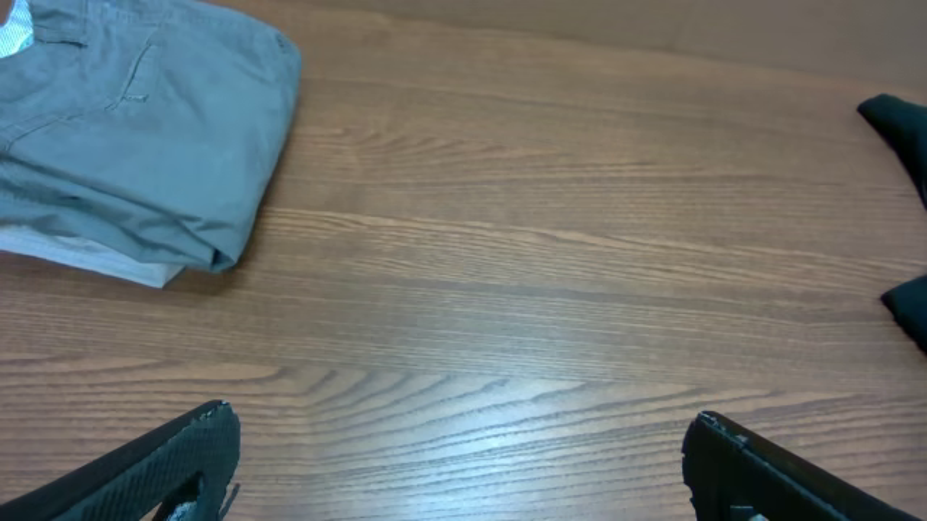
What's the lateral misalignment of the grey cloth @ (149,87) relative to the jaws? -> Left by 26.2 cm.
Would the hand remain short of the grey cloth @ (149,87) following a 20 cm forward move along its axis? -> Yep.
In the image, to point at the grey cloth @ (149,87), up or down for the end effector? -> Up.
